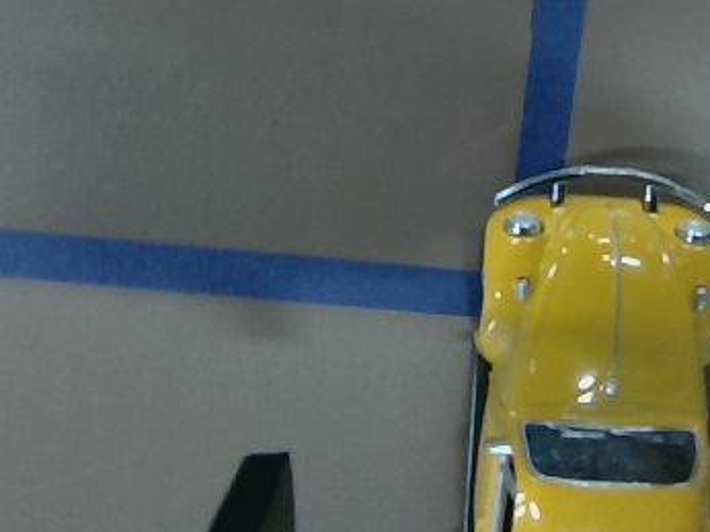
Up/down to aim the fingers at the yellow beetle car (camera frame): Up.
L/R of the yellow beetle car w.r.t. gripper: Right.
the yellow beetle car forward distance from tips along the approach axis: 1.0 cm.
